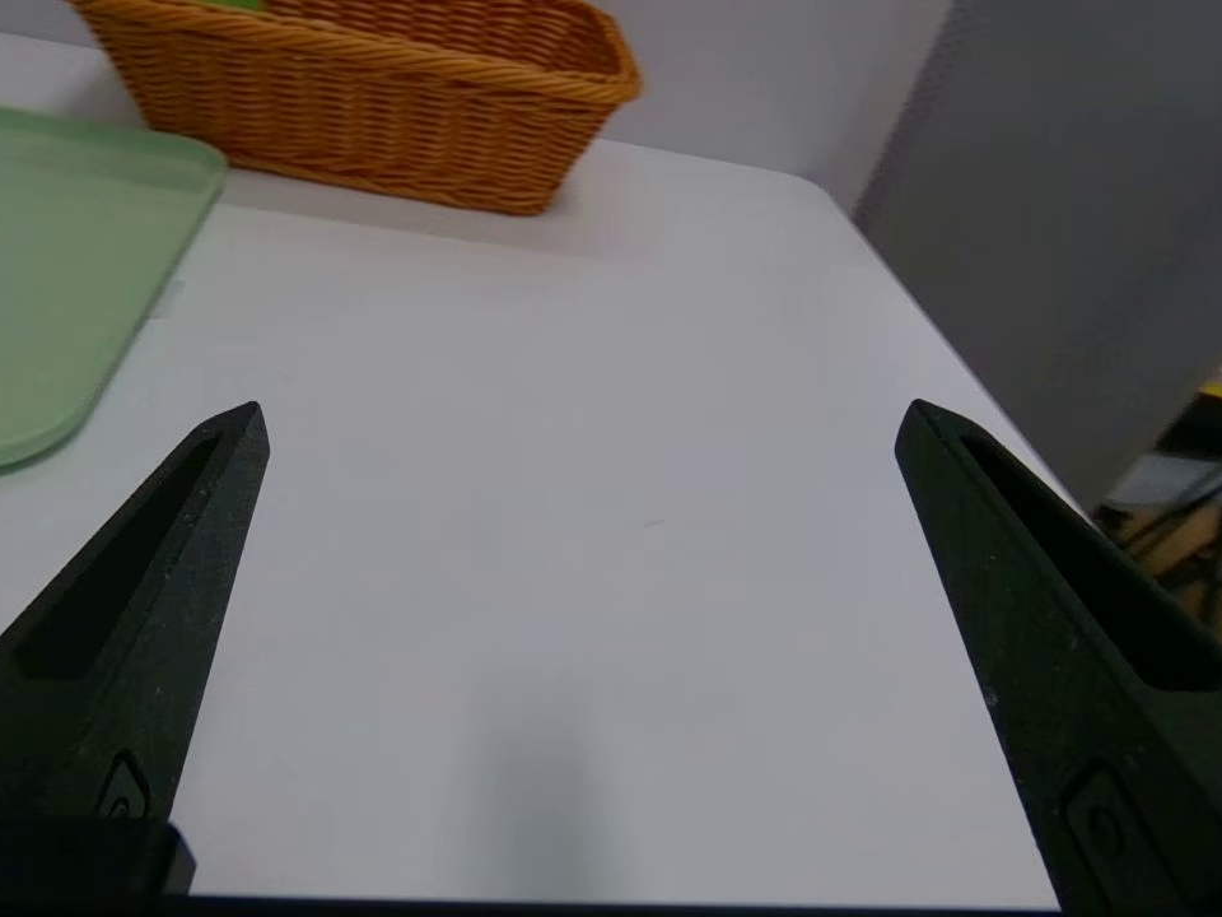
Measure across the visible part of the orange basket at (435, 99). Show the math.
Actual span ≈ 24.9 cm
Opposite edges: (140, 107), (616, 107)
Apparent span = 616 - 140 = 476 px
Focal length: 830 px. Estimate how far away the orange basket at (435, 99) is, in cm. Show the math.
Distance = focal length × actual span / apparent span = 830 × 24.9 / 476 = 43.4 cm
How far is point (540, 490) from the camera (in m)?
0.297
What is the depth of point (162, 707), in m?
0.082
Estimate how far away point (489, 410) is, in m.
0.328
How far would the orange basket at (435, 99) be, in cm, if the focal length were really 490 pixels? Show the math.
Distance = focal length × actual span / apparent span = 490 × 24.9 / 476 = 25.6 cm
